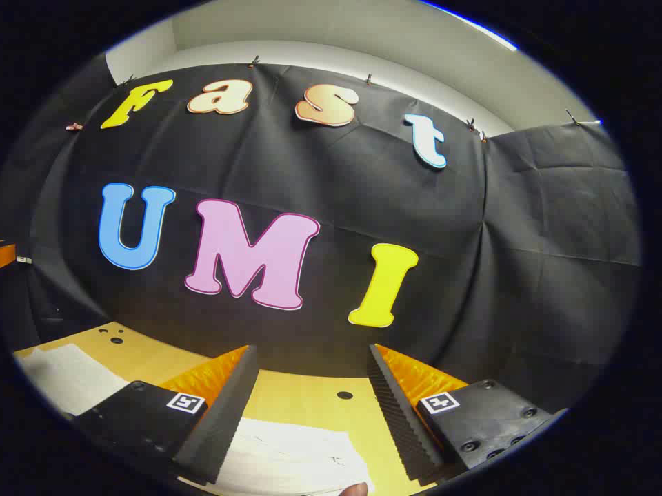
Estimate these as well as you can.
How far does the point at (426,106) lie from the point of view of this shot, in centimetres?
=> Approximately 80.0 centimetres.
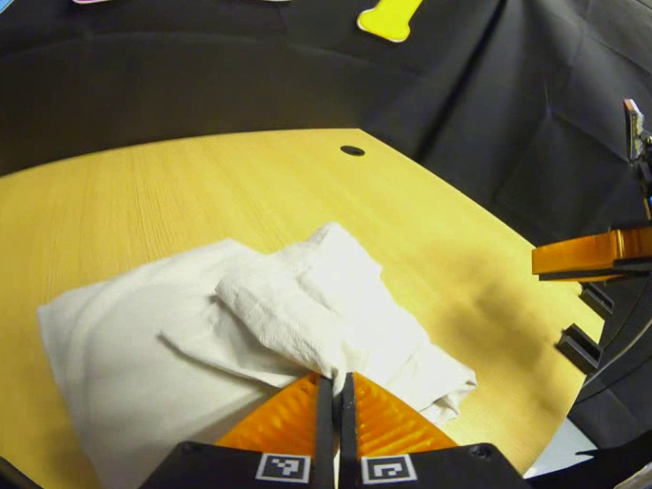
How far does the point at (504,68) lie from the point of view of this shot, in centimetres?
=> Approximately 60.9 centimetres.
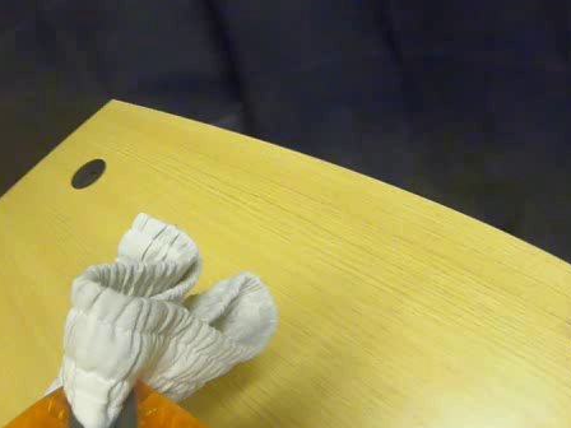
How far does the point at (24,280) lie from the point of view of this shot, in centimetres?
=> Approximately 37.8 centimetres.
